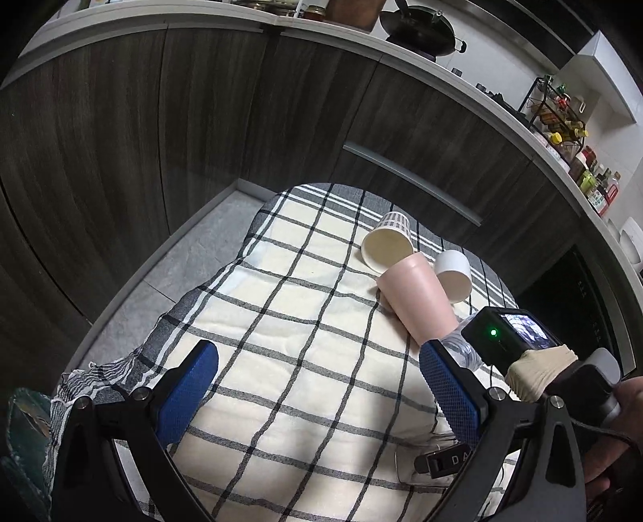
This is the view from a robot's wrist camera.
**Question:** I need to know if the spot at (x=406, y=377) is closer than 5.8 inches to the camera. (Y/N)
**Answer:** N

**Question:** I need to know if the spot at (x=443, y=119) is closer than 12 inches to the camera. (Y/N)
**Answer:** N

**Question:** I need to know if the spot at (x=498, y=357) is closer than 2 inches to the camera. (Y/N)
**Answer:** N

